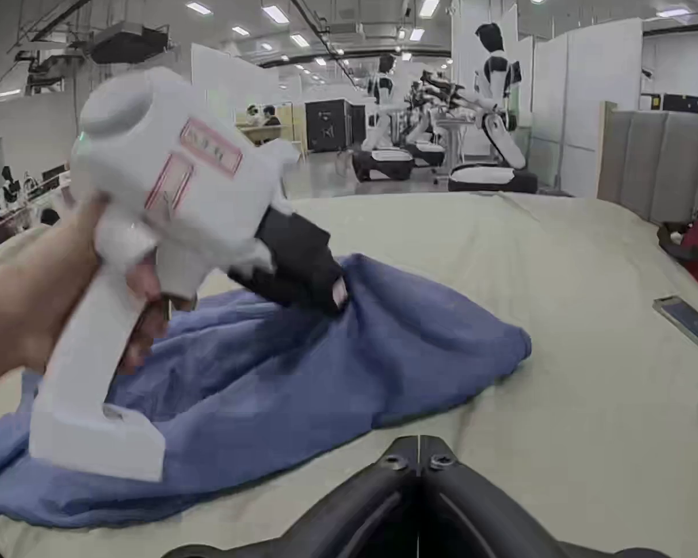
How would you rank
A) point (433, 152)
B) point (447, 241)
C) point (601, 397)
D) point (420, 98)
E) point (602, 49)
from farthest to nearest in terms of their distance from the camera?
point (433, 152)
point (420, 98)
point (602, 49)
point (447, 241)
point (601, 397)

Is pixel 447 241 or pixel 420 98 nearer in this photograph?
pixel 447 241

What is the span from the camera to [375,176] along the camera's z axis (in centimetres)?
376.3

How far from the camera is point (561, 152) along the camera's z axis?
2.668 meters

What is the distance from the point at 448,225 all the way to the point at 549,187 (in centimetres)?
308.5

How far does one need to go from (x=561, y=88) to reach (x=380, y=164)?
2154 millimetres

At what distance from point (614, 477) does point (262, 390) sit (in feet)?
0.920

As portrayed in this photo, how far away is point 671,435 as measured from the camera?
15.9 cm

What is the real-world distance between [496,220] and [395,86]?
333.4 cm

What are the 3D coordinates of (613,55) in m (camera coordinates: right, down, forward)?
(1.970, -1.906, 1.615)

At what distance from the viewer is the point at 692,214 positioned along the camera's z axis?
0.458 metres

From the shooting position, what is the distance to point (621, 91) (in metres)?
1.657

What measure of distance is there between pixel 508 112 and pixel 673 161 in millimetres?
1945

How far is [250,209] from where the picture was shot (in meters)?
0.189

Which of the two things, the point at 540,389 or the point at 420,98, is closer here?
the point at 540,389

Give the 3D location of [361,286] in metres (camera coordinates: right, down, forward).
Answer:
(0.010, 0.006, 0.275)

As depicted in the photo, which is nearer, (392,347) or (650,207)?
(392,347)

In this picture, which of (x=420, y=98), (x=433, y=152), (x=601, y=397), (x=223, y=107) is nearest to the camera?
(x=601, y=397)

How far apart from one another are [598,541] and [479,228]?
0.624m

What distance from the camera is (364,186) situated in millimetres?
3750

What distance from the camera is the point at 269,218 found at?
0.206 m

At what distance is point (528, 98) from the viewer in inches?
125.91

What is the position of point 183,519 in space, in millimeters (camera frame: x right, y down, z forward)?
(-131, 166, 178)
